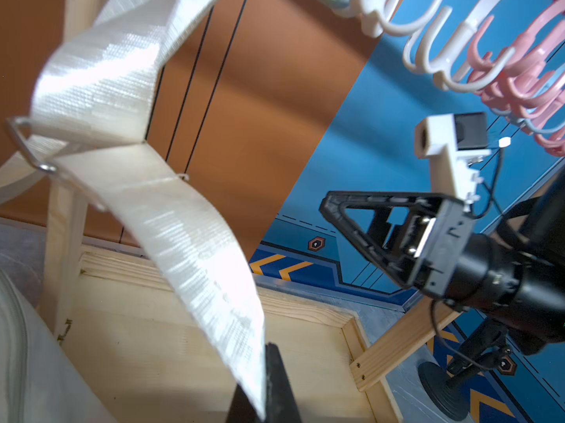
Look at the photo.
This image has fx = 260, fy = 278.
1. Which is the more distant of the surface at [204, 84] and the surface at [239, 196]?
surface at [239, 196]
2. Checking: how far is the surface at [562, 264] from my camera right now (inches)? Roughly is fine. Digits only.
8
3. i need the depth for the surface at [429, 285]
Measure in inches. Roughly is fine. Digits only.
8
4. Would you say the surface at [336, 276] sits under 20 inches away from the camera? Reply YES or NO.
NO
5. What's the camera depth reading for the surface at [468, 148] (inches)? Roughly is fine. Digits only.
9
